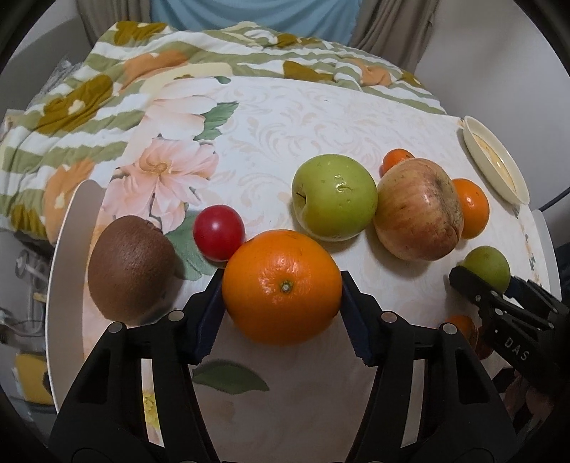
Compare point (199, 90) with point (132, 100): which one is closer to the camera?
I'd say point (199, 90).

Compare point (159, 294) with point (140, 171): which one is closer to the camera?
I'd say point (159, 294).

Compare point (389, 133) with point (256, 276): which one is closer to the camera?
I'd say point (256, 276).

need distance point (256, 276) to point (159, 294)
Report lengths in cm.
It comes to 6.1 cm.

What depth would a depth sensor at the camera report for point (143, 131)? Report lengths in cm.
Point (143, 131) sits about 17.3 cm away.

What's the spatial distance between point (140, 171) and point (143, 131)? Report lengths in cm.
Around 5.4 cm, point to point.

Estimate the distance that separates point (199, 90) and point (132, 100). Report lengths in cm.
I get 44.1 cm.

